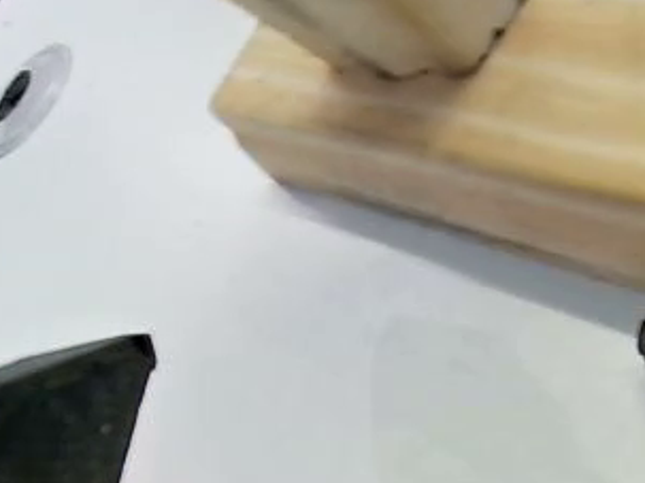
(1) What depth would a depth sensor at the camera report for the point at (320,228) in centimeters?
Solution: about 16.9 centimetres
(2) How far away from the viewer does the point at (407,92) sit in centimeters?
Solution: about 12.6 centimetres
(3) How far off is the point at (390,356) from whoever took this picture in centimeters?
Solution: about 13.5 centimetres
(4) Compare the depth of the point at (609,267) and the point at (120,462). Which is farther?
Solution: the point at (609,267)
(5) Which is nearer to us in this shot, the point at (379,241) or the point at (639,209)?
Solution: the point at (639,209)
